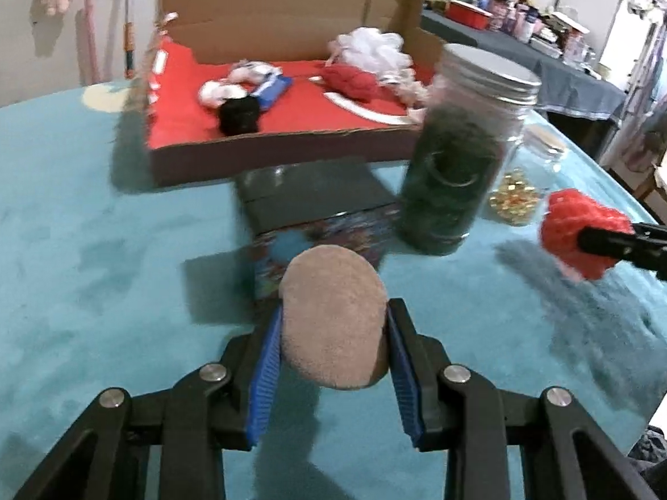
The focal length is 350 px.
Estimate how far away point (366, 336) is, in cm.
10.5
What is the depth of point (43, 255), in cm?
16.6
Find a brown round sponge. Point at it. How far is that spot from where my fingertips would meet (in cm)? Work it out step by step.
Where the fingertips would meet: at (333, 310), depth ≈ 13.1 cm
Brown round sponge: at (331, 291), depth ≈ 11.4 cm
Forward = object depth - fingertip depth = 11.4 - 13.1 = -1.7 cm
Right of the fingertips ≈ 0.0 cm
Down from the fingertips ≈ -1.1 cm
Total distance = √(forward² + right² + down²) = √((-1.7)² + 0.0² + (-1.1)²) = 2.0 cm
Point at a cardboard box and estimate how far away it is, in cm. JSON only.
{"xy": [236, 11], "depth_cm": 37.4}
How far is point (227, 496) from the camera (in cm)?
10.4
